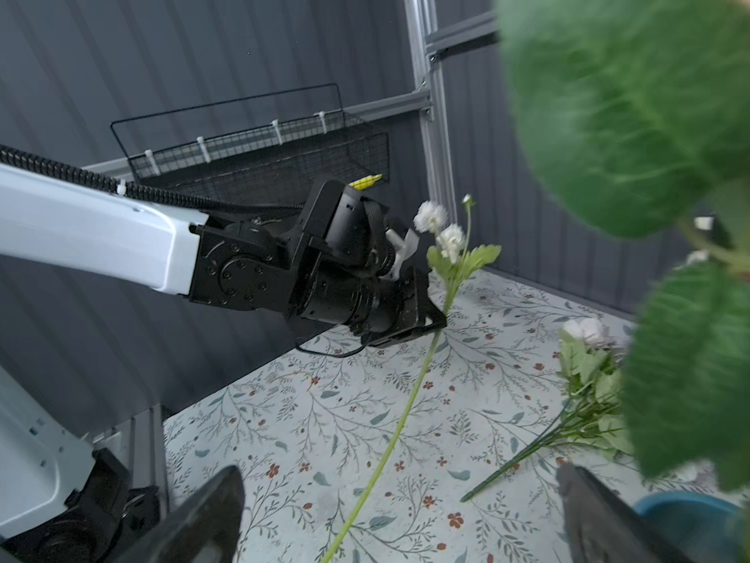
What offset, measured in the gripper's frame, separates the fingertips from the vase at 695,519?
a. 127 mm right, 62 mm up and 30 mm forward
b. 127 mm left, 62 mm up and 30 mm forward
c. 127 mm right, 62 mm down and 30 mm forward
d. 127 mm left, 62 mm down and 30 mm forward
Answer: c
